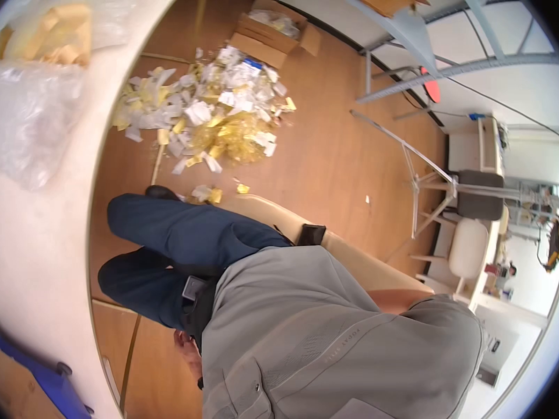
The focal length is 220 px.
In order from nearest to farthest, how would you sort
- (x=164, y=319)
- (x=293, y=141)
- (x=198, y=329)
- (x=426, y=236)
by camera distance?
(x=198, y=329) → (x=164, y=319) → (x=293, y=141) → (x=426, y=236)

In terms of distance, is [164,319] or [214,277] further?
[164,319]

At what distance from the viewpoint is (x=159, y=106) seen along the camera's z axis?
0.801 m

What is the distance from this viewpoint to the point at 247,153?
3.065ft

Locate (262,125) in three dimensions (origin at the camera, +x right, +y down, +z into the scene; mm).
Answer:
(-80, -405, 978)

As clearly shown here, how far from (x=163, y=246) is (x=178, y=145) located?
602mm

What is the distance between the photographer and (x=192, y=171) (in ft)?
3.111

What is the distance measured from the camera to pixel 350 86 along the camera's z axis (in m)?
1.215

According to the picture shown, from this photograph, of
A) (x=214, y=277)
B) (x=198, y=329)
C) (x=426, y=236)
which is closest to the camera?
(x=198, y=329)

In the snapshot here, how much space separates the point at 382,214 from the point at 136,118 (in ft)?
5.427

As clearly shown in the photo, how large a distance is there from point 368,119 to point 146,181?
55.13 inches

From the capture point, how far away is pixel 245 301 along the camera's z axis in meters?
0.357

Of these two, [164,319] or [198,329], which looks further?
[164,319]

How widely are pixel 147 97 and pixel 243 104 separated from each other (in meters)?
0.483

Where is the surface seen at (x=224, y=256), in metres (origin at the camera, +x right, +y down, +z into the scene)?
(-0.118, 0.103, 0.450)

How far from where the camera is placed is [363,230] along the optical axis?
1.428 metres

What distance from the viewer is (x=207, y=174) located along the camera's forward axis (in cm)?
98.0

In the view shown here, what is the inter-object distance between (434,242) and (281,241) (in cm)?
211.2

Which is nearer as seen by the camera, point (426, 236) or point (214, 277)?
point (214, 277)

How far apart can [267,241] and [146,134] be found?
0.796m

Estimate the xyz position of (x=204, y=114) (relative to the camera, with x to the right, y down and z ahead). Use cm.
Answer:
(-30.6, -39.5, 78.7)

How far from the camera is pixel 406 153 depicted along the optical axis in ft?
3.928

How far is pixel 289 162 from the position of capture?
1.152 meters
